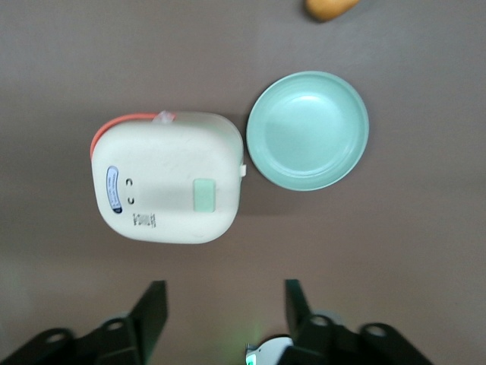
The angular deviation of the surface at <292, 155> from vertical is 88°.
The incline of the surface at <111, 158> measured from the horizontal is 5°.
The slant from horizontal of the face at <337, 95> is 23°.
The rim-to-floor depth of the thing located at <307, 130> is 1.7 cm.
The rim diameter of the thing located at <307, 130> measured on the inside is 18.9 cm.
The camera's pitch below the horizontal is 70°.
